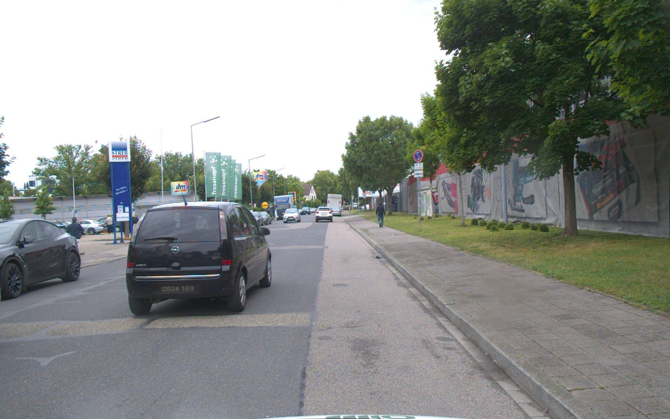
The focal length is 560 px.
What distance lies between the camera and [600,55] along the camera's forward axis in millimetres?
7882

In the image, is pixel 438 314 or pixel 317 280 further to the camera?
pixel 317 280

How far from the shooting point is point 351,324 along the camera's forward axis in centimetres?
753

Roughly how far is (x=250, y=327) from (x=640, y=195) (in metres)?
13.8

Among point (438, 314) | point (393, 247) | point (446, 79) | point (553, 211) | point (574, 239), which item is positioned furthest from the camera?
point (553, 211)

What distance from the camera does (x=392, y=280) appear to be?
477 inches

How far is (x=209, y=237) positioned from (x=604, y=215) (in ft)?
49.6

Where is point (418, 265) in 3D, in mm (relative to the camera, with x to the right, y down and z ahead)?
(1858, 1343, 13370)

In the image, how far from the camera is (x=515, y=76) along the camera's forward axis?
1475 cm

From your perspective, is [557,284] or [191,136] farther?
[191,136]

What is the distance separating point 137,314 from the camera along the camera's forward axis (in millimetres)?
7952

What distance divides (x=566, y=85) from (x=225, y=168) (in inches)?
1789

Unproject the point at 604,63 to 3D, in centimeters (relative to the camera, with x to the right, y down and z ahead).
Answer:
(370, -191, 790)

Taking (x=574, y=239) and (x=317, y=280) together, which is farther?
(x=574, y=239)

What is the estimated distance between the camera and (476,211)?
35.5 m

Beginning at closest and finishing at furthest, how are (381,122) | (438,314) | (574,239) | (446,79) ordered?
(438,314)
(574,239)
(446,79)
(381,122)

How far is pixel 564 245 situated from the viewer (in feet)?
47.5

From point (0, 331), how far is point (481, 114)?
1335cm

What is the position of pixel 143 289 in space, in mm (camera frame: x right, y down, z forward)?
(-2634, 1064, 7554)

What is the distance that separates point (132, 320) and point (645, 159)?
1463 cm

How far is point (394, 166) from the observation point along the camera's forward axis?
57943 mm

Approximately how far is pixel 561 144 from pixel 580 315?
7.88 meters

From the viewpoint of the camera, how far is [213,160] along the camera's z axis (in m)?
52.3
